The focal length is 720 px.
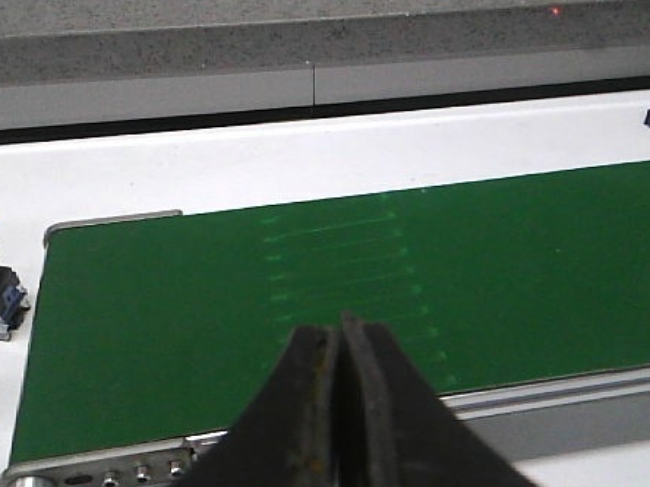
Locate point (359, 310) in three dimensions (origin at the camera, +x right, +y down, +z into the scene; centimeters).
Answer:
(1.8, 3.5, 38.0)

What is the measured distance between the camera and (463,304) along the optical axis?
0.38 meters

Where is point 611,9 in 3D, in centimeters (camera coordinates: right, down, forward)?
(23.3, -19.1, 57.7)

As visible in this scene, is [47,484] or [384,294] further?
[384,294]

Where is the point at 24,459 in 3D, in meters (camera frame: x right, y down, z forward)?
(-0.131, 0.094, 0.322)

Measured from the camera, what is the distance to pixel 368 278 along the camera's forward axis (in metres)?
0.40

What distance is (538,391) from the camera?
0.35 meters

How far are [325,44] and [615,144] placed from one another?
253 mm

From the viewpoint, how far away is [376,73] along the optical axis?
1.978 ft

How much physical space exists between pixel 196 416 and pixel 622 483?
22.6 centimetres

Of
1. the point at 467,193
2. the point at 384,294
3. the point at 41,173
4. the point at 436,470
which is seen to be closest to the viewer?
the point at 436,470

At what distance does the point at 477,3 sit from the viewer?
56.7 centimetres

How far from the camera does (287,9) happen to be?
564 millimetres

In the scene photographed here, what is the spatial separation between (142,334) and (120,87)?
11.13 inches

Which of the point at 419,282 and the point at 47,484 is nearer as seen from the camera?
the point at 47,484

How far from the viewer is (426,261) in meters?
0.41

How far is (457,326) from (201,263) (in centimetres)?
14.5

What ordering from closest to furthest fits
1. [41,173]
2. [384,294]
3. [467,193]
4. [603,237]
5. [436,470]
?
[436,470] < [384,294] < [603,237] < [467,193] < [41,173]

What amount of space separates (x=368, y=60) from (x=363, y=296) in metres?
0.27

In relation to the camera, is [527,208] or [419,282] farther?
[527,208]

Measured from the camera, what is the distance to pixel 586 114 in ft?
2.04

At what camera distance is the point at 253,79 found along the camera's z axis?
1.945ft

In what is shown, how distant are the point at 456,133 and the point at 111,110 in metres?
0.29
